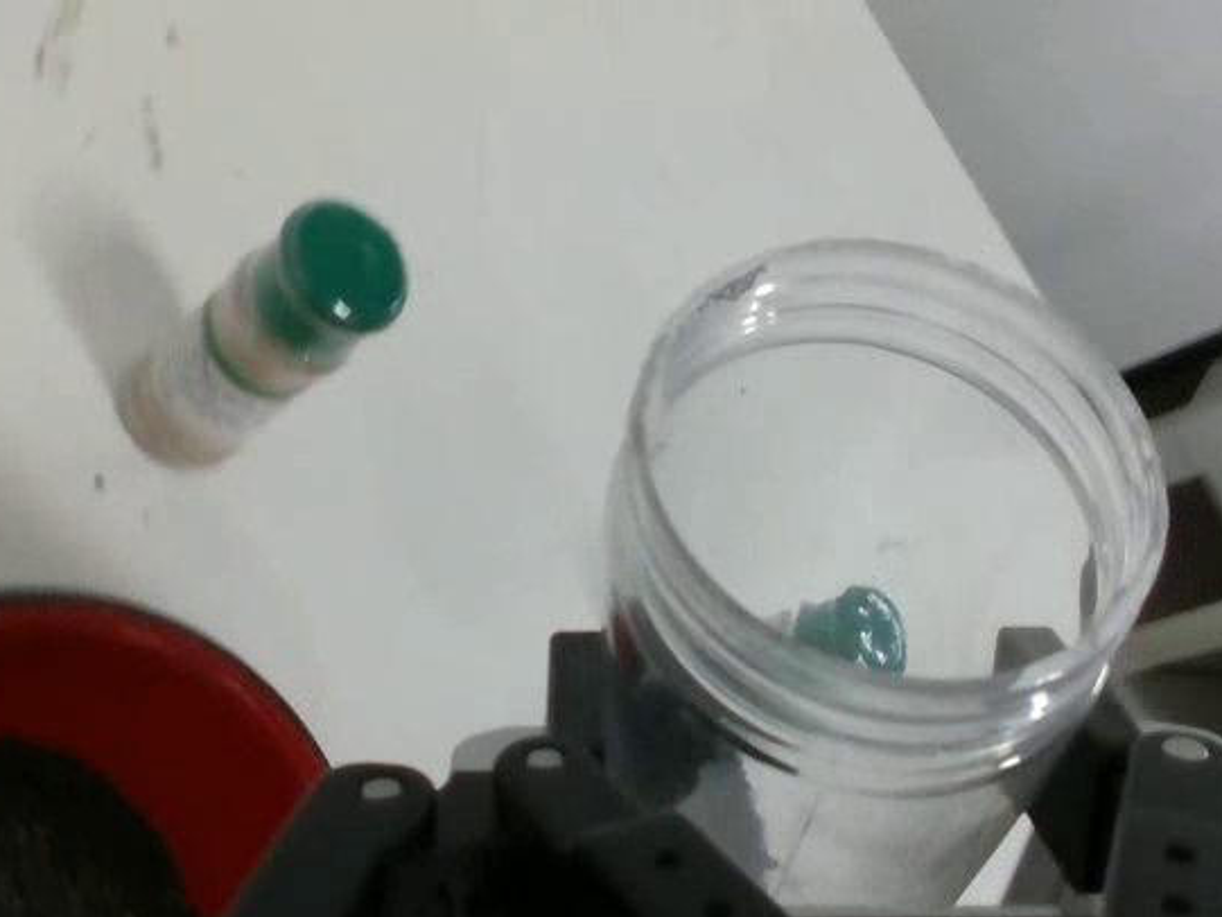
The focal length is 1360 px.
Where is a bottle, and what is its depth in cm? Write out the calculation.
Position in the image: (269, 328)
Edge pixels: (217, 288), (309, 387)
Apparent size = √((309 − 217)² + (387 − 288)²) = 135 px
True size ≈ 3.5 cm
Depth = focal length × true size ÷ apparent size = 1360 × 3.5 ÷ 135 = 35.3 cm
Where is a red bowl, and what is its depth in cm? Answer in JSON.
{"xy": [111, 680], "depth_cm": 34.2}
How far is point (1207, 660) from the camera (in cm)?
129.3
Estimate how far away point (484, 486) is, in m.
0.491
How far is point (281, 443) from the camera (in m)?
0.442
